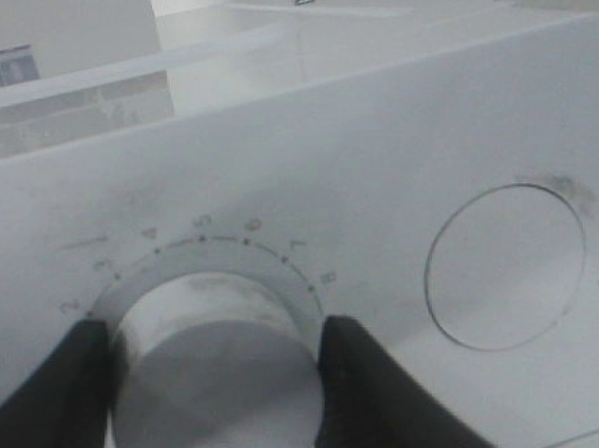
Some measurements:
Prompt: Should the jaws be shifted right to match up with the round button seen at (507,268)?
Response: yes

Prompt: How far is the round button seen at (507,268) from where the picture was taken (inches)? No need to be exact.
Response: 5

